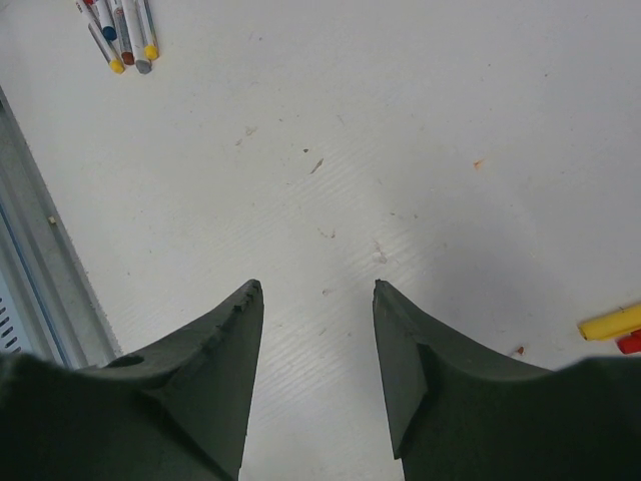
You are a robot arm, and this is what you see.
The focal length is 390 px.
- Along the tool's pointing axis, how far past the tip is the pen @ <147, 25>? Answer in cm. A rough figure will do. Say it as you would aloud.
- thirty centimetres
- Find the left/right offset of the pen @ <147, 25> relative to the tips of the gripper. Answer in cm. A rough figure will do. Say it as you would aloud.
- sixteen centimetres left
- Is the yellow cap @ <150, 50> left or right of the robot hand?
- left
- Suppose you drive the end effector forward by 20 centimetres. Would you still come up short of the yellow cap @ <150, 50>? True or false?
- true
